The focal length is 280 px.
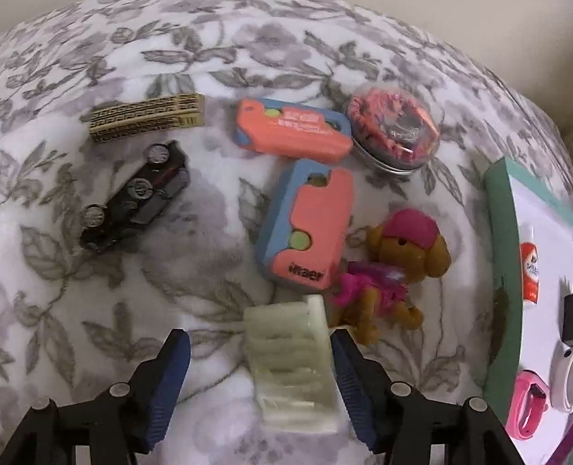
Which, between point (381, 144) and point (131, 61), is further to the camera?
point (131, 61)

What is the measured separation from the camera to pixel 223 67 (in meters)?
0.20

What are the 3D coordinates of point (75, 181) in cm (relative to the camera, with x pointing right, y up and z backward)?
(-13.8, 3.9, -14.8)

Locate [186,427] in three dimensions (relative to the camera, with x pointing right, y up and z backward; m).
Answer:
(-0.049, -0.098, -0.111)

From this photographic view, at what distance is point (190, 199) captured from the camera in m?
0.16

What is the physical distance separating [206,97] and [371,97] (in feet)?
0.38

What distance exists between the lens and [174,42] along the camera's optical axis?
0.21 metres

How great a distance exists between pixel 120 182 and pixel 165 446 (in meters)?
0.16

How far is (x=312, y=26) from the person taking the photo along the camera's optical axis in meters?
0.24

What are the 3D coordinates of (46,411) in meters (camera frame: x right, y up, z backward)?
(-0.066, -0.048, -0.045)

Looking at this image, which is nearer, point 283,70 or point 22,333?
point 22,333

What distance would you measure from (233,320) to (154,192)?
0.08 metres

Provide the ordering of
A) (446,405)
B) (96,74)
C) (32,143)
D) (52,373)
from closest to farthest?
(446,405) → (52,373) → (32,143) → (96,74)

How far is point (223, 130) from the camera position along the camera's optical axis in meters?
0.18

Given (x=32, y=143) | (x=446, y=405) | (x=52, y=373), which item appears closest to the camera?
(x=446, y=405)

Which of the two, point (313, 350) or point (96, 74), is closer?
point (313, 350)

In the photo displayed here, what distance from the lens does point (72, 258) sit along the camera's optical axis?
13.1 centimetres

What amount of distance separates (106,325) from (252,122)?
14.1cm

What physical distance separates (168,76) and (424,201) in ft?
0.71

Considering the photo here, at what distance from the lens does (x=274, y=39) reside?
22.5cm

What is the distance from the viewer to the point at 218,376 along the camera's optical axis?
0.409ft

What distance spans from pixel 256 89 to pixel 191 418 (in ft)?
0.72

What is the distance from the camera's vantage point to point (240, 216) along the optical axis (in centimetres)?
15.7
